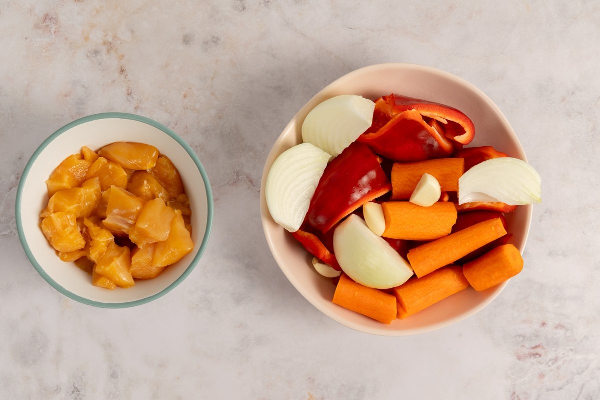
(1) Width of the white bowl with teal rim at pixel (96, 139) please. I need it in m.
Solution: roughly 0.149 meters
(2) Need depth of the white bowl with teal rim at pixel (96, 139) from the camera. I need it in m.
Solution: roughly 0.583 meters
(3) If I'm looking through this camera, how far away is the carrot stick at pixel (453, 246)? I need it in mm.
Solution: roughly 589 millimeters
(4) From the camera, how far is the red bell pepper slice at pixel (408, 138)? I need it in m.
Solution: roughly 0.587 meters
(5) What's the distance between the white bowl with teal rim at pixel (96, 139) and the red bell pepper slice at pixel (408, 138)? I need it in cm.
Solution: roughly 23.9 centimeters
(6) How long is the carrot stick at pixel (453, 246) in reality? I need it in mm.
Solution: roughly 77 millimeters
